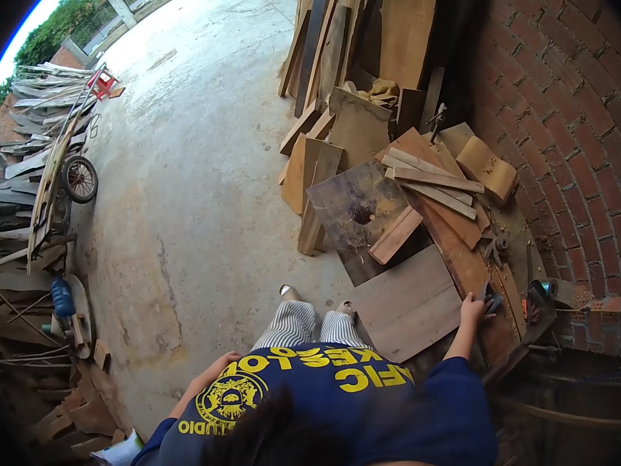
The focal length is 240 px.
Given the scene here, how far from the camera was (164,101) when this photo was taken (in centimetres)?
208.2

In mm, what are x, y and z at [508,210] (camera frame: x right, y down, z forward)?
(687, -80, 619)

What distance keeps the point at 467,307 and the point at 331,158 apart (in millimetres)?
863

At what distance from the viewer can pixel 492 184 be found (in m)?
0.63

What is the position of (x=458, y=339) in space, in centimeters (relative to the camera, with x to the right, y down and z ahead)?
(37.7, 27.5, 48.0)

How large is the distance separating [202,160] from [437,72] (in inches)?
69.55

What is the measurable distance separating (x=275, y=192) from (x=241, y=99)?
103.4 centimetres

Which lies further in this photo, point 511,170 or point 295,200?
point 295,200

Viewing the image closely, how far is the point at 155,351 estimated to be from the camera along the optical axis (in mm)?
1453

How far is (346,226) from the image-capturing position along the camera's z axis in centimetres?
70.3

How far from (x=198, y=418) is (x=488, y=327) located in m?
0.76

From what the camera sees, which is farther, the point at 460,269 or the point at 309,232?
the point at 309,232

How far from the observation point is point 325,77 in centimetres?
126.0

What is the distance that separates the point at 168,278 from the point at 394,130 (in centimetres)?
182.0

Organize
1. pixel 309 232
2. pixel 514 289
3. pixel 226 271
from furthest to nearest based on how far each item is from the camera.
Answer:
1. pixel 226 271
2. pixel 309 232
3. pixel 514 289

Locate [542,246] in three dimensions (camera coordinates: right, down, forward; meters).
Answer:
(1.166, 0.067, 0.770)

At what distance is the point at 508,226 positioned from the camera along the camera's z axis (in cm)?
62.5

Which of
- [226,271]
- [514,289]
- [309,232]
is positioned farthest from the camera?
[226,271]

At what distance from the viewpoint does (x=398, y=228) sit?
2.097 ft

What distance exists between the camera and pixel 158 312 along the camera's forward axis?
1538mm

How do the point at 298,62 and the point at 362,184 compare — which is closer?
the point at 362,184

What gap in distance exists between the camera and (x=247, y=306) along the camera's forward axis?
4.805ft

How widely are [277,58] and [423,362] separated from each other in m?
2.66
